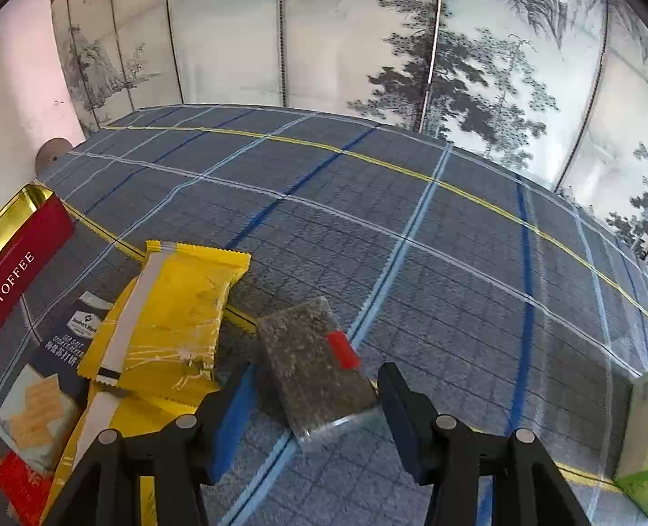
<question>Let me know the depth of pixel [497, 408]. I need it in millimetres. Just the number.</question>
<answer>114</answer>
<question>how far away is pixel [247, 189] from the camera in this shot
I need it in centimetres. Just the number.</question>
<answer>23.7</answer>
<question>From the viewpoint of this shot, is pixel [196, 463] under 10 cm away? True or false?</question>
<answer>true</answer>
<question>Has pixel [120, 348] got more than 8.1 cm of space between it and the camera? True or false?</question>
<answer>true</answer>
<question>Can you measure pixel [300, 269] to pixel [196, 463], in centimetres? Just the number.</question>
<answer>13.2</answer>
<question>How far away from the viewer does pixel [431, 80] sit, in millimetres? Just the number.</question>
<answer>615</answer>
